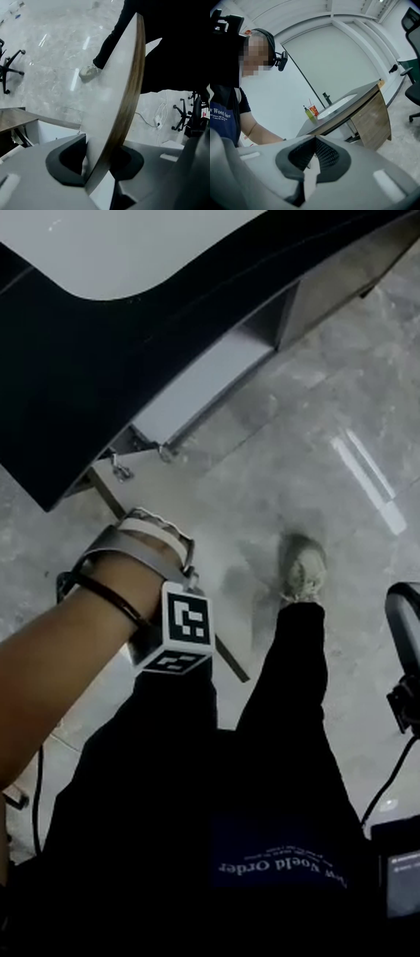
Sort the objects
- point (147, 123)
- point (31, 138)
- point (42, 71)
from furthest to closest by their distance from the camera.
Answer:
point (147, 123), point (42, 71), point (31, 138)

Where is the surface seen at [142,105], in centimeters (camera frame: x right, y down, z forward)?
(44.0, 0.9, 80.1)

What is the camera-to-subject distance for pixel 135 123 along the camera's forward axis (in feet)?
2.592

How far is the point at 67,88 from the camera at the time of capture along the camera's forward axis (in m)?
0.608

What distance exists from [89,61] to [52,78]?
1.439ft

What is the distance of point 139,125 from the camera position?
80.4cm

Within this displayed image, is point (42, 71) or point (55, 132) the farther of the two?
point (42, 71)

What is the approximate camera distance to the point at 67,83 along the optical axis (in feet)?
2.001

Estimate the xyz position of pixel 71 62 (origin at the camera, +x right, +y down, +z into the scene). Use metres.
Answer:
(-0.343, -0.453, 0.610)

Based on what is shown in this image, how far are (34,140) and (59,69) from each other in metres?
0.726

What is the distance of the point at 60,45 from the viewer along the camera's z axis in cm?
55.8

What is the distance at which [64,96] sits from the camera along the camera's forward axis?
603mm

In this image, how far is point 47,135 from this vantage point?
0.383 m

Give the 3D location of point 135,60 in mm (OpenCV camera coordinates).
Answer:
(34, -47, 65)

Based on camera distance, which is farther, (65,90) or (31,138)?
(65,90)

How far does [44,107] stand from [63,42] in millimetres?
822

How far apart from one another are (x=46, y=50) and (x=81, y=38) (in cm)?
46.2

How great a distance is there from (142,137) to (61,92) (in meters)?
1.086

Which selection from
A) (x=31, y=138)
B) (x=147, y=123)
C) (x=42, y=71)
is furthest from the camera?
(x=147, y=123)

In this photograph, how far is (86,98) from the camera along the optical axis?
0.652 meters

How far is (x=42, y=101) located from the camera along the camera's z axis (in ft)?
1.781

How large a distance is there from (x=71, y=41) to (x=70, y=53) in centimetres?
21.1

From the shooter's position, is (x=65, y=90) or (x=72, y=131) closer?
(x=72, y=131)
